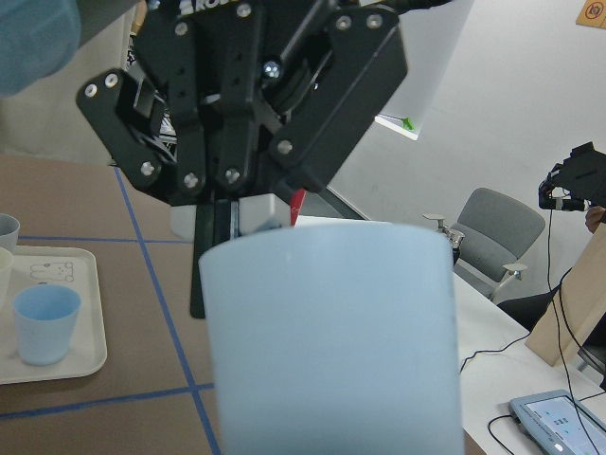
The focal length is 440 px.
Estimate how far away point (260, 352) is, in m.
0.130
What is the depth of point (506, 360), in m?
1.141
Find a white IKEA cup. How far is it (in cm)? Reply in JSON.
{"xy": [331, 317], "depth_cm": 12.4}
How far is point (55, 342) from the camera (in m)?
0.558
